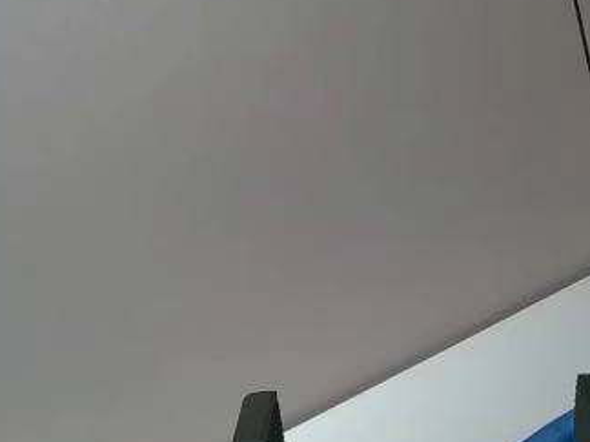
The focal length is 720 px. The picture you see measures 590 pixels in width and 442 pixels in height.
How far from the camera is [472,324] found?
0.624 meters

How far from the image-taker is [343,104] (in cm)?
54.7

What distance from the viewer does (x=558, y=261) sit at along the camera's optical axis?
2.081 ft

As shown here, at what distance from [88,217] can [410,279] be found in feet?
0.838

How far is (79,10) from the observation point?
0.485 meters

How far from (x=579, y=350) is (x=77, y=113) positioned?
0.413m

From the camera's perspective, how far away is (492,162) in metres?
0.593

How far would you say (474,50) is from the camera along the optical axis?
566 millimetres

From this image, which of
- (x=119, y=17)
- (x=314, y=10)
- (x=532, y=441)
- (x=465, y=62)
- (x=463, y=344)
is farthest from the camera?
(x=463, y=344)

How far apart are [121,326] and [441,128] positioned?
0.286 metres

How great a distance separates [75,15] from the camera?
0.485m

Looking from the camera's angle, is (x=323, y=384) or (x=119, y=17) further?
(x=323, y=384)

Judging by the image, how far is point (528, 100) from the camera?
0.589m

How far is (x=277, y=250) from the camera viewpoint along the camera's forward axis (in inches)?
21.98

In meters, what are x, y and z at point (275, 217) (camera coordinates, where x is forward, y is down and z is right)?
(0.552, -0.003, -0.013)

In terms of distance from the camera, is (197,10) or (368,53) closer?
(197,10)

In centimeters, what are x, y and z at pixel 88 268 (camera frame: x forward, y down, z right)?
(52.3, 3.2, -14.1)

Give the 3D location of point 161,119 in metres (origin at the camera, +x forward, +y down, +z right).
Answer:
(0.514, -0.072, -0.092)

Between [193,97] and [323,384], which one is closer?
[193,97]

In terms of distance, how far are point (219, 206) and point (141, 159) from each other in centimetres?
6.5

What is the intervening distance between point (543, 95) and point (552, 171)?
2.72 inches

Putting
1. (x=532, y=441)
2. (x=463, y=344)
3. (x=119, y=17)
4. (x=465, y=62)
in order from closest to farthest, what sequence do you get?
(x=532, y=441) < (x=119, y=17) < (x=465, y=62) < (x=463, y=344)

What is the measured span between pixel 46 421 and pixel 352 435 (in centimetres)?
21.8
